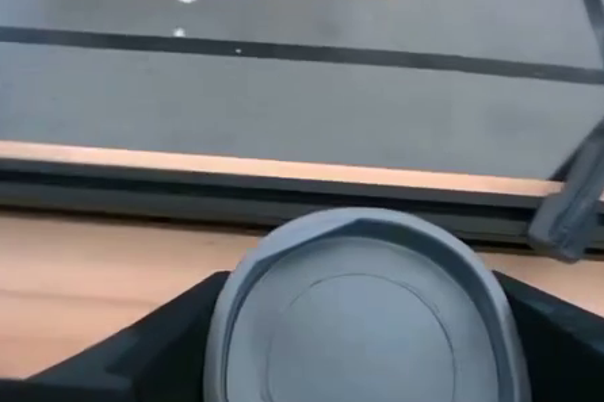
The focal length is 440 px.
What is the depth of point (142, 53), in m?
1.437
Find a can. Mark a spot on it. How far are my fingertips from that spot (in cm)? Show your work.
Where the fingertips would meet: at (363, 287), depth ≈ 10.9 cm
Can: at (363, 339), depth ≈ 8.7 cm
Forward = object depth − fingertip depth = 8.7 − 10.9 = -2.2 cm
Right of the fingertips ≈ -0.2 cm
Down from the fingertips ≈ 0.7 cm
Straight-line distance = √(forward² + right² + down²) = √((-2.2)² + (-0.2)² + 0.7²) = 2.3 cm
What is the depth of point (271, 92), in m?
1.370
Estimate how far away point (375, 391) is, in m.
0.084
